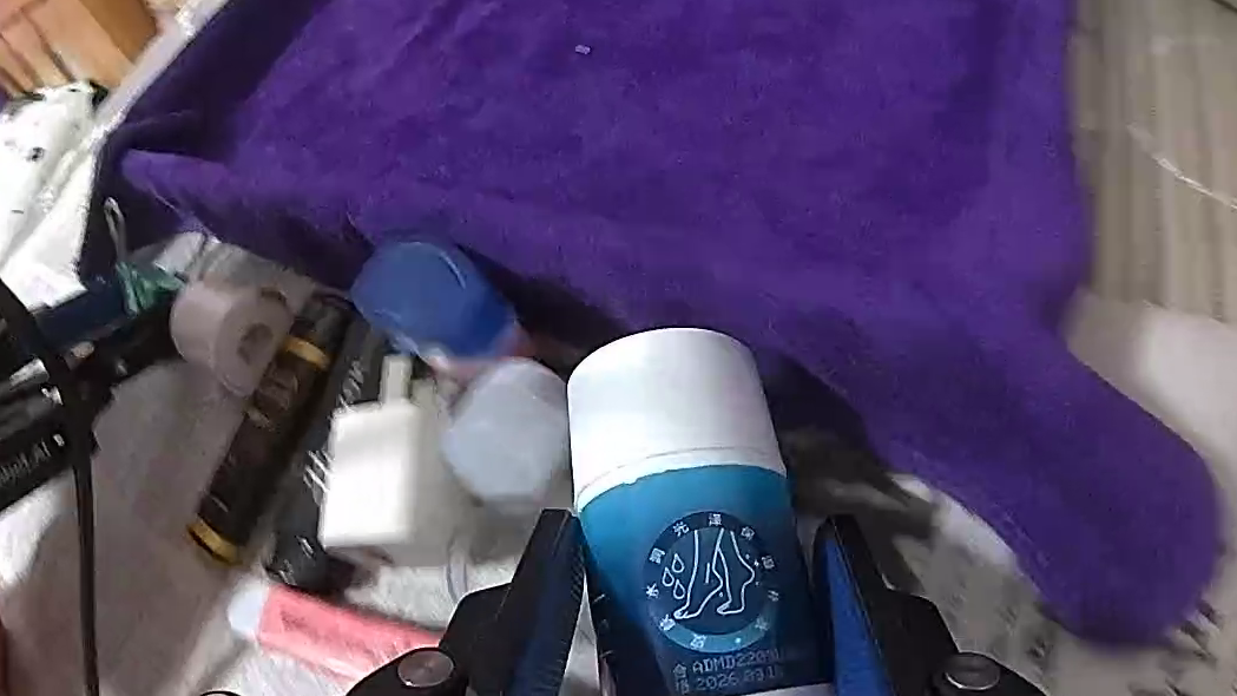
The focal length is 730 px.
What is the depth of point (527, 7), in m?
0.229
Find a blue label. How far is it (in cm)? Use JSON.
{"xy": [699, 579], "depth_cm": 9.1}
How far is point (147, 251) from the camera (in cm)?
22.8
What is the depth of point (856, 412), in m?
0.125
